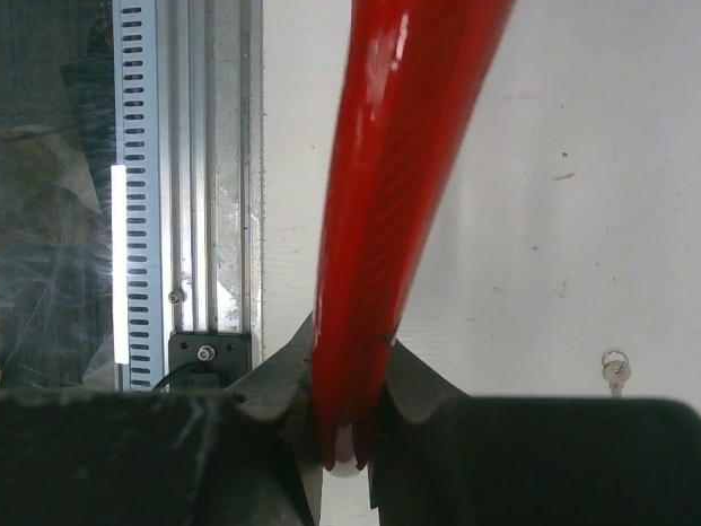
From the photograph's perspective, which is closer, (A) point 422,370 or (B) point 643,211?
(A) point 422,370

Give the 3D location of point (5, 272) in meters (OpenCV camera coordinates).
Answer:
(-0.310, 0.009, 0.390)

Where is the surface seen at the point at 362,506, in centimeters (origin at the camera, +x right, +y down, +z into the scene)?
(1.0, 20.4, 36.4)

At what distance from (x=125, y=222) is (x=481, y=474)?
0.40m

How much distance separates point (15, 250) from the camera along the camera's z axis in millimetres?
387

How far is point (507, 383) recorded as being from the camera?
13.56 inches

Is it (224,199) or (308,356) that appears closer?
(308,356)

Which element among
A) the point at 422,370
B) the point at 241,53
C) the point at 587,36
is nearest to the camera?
the point at 422,370

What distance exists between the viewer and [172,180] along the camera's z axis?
1.200 feet

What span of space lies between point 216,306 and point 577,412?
1.188ft

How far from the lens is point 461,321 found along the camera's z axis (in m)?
0.34

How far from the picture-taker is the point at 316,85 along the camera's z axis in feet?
1.13

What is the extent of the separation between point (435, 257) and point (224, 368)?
19.9 cm

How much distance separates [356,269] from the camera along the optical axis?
0.199ft

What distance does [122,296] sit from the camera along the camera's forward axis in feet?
1.24

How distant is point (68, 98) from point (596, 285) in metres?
0.46

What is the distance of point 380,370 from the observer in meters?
0.08

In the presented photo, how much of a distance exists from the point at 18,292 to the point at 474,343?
399 millimetres

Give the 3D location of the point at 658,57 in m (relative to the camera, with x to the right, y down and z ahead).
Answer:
(0.223, -0.149, 0.315)

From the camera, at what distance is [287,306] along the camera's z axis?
361mm

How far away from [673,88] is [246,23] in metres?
0.33

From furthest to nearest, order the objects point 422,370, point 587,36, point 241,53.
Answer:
point 241,53 > point 587,36 > point 422,370

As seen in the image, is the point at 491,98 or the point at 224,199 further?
the point at 224,199
